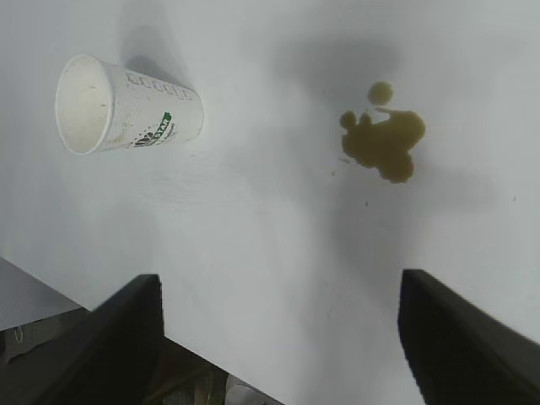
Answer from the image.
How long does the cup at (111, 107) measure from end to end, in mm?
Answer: 122 mm
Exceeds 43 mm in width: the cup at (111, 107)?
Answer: Yes
